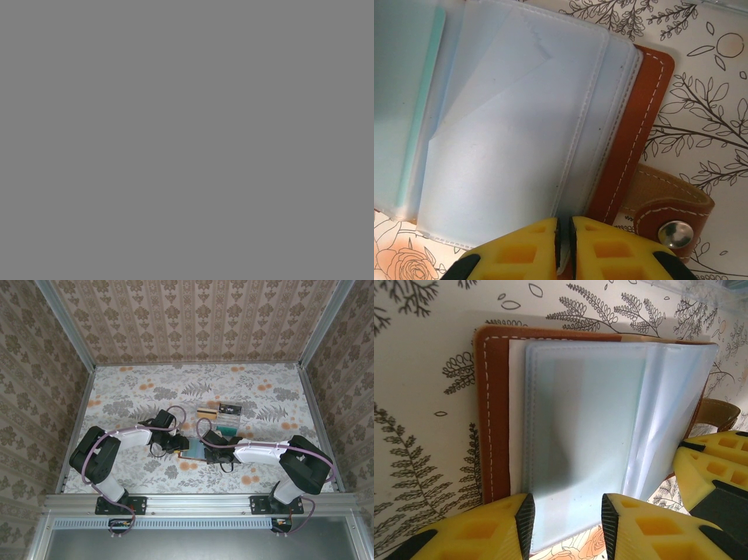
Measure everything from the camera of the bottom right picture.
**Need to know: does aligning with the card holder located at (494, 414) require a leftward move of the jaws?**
Yes

